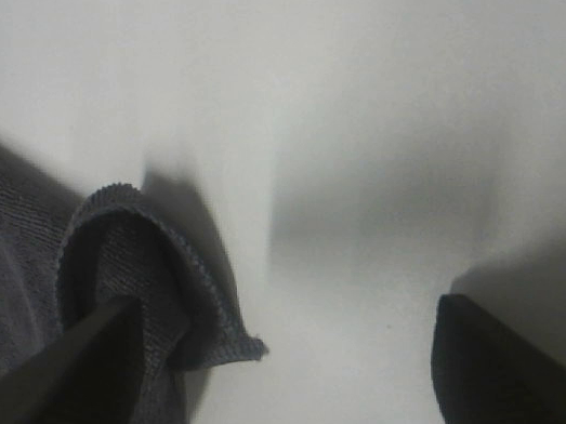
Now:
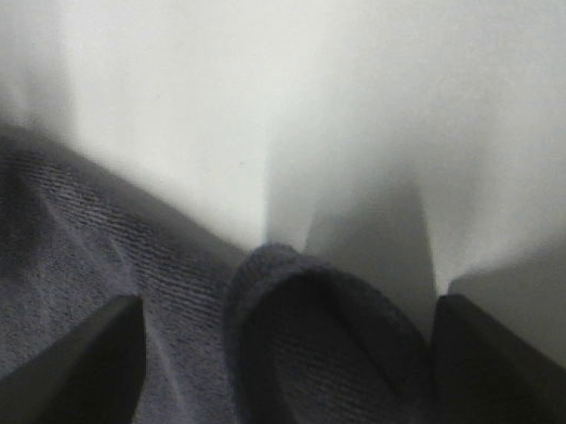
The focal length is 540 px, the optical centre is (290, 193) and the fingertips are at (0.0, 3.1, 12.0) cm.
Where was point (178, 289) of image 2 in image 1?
[23, 222]
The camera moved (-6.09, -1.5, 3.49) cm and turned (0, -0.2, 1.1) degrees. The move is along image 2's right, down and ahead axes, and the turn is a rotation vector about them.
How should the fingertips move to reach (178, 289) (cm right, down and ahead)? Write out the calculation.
Same point in image 1: (23, 222)
Lens distortion: small
Without the rotation = (23, 222) rotated by (0, 0.2, -1.1) degrees = (26, 227)
Disparity in x = 26 - 178 = -152 px
Pixels from centre = 26 - 290 = -264 px
Depth = (focal length * move right - pixels from centre * move ahead) / disparity = (540 * (-6.09) - (-264) * 3.49) / (-152) = (-3288.6 - (-921.36)) / (-152) = -2367.24 / (-152) = 15.6 cm
Right of the camera = (x - centre x) * depth / focal length = (178 - 290) * 15.6 / 540 = -3.2 cm
Down from the camera = (y - centre y) * depth / focal length = (289 - 193) * 15.6 / 540 = 2.8 cm
From the fingertips = (right, down, depth) - fingertips = (-3.2, 2.8, 15.6) - (0.0, 3.1, 12.0) = (-3.2, -0.3, 3.6) cm
Between the fingers? no
